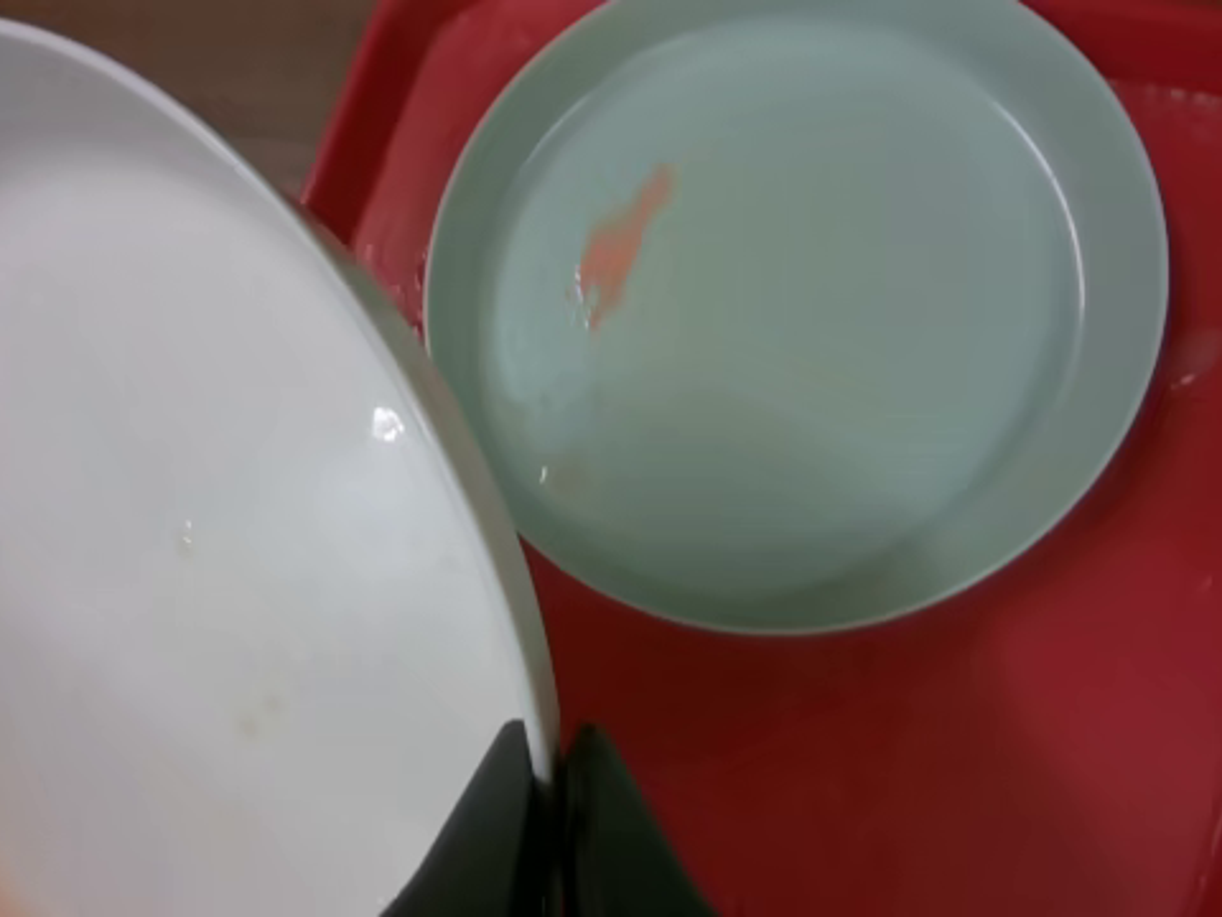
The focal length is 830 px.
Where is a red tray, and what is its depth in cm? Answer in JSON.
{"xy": [1073, 747], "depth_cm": 19.8}
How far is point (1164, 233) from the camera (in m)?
0.19
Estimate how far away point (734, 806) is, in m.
0.21
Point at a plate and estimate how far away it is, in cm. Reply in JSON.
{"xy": [795, 284], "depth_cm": 22.8}
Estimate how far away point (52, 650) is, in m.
0.13
